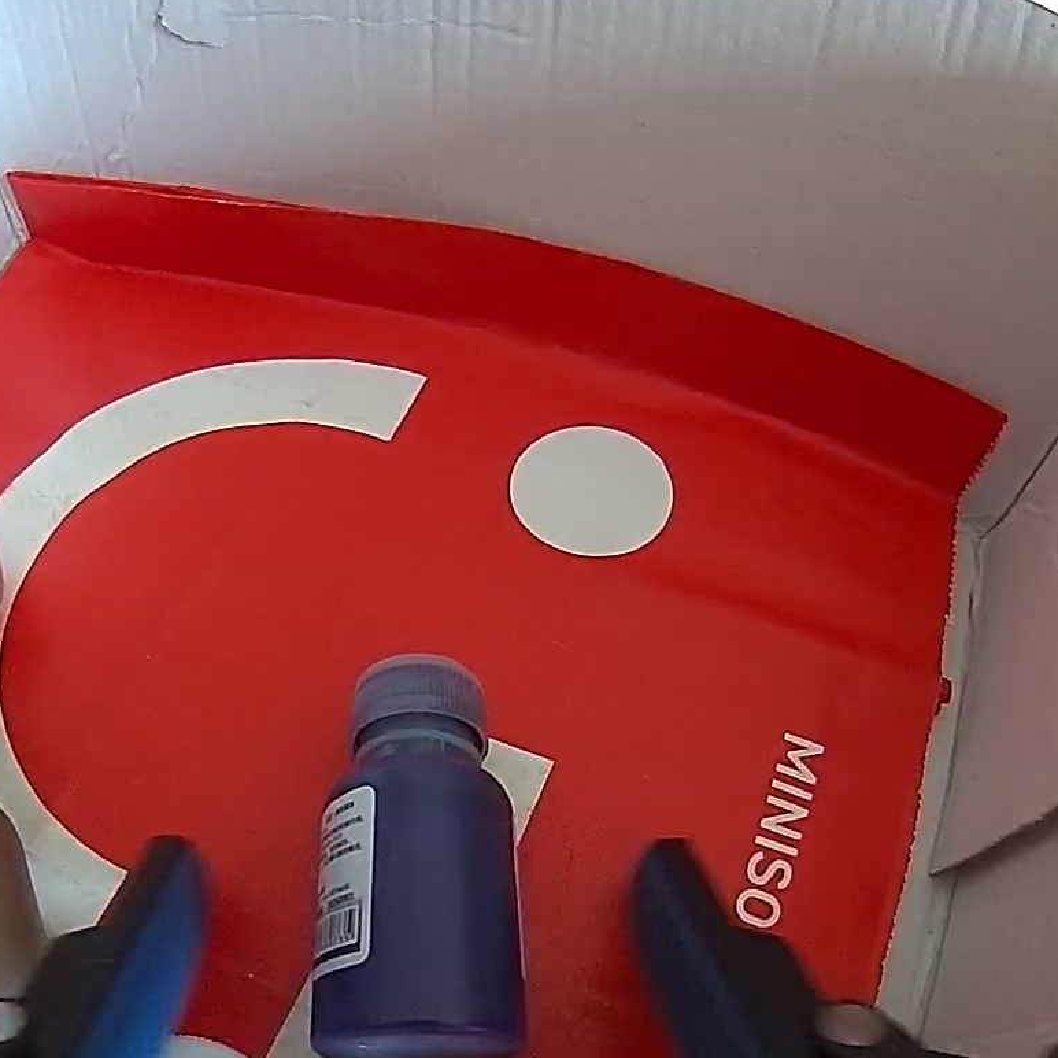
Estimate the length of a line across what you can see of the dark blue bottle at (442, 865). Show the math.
Actual size ≈ 2.4 cm
Opposite edges: (318, 865), (515, 865)
Apparent size = 515 - 318 = 197 px
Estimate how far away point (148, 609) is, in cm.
14.4
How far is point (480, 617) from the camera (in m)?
0.140
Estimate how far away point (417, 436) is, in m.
0.159
